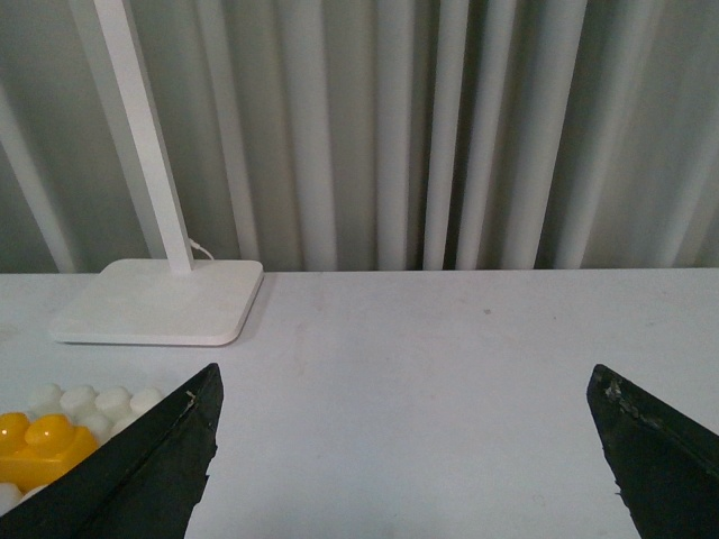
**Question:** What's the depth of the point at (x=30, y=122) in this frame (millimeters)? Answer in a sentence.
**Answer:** Looking through the camera, the point at (x=30, y=122) is about 554 millimeters away.

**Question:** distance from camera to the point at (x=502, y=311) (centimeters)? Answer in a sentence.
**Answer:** The point at (x=502, y=311) lies at roughly 51.2 centimeters from the camera.

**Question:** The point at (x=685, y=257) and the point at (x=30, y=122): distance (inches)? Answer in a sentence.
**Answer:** The direct distance between the point at (x=685, y=257) and the point at (x=30, y=122) works out to 34.3 inches.

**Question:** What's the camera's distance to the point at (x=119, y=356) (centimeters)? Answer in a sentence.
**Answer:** The camera is separated from the point at (x=119, y=356) by 45.2 centimeters.

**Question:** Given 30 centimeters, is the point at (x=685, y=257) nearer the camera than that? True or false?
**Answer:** false

